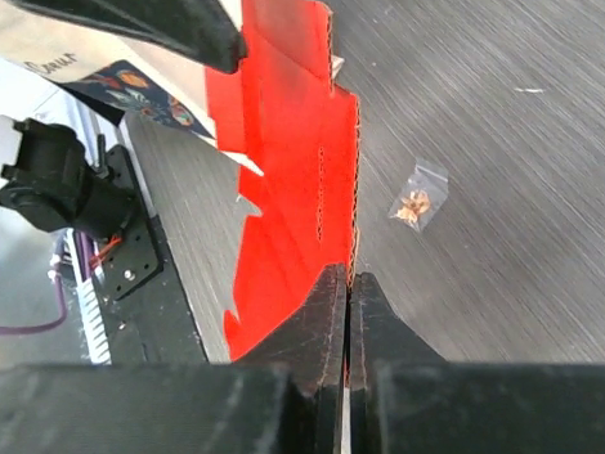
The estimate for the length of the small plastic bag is 5.7 centimetres.
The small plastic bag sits 43.1 centimetres from the camera.
